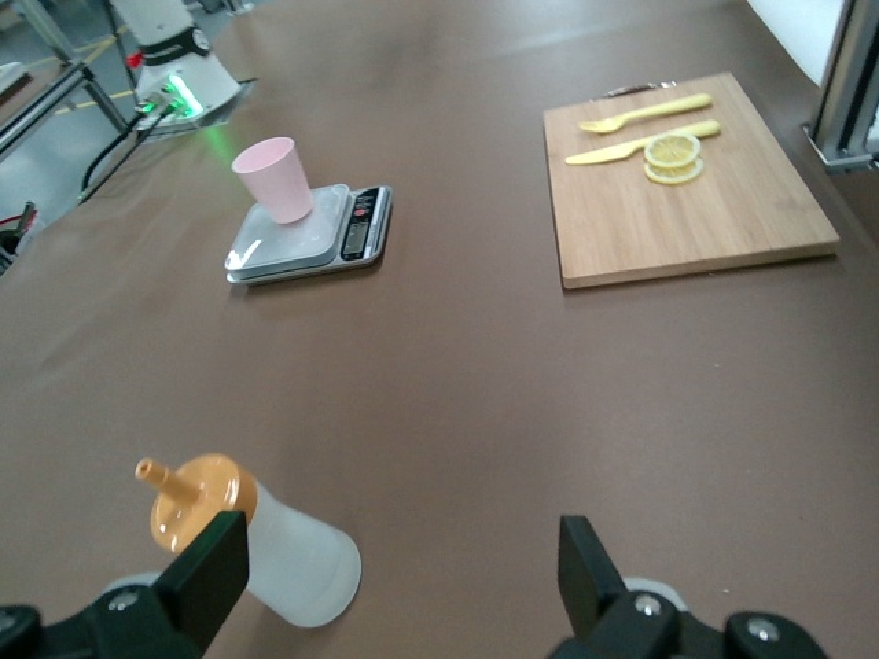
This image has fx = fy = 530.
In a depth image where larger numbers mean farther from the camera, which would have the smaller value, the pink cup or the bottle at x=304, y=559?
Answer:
the bottle
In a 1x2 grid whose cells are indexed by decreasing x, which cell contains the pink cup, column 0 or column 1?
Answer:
column 1
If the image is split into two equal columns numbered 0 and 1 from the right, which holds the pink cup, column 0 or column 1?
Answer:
column 1
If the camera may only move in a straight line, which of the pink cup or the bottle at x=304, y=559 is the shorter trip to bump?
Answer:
the bottle
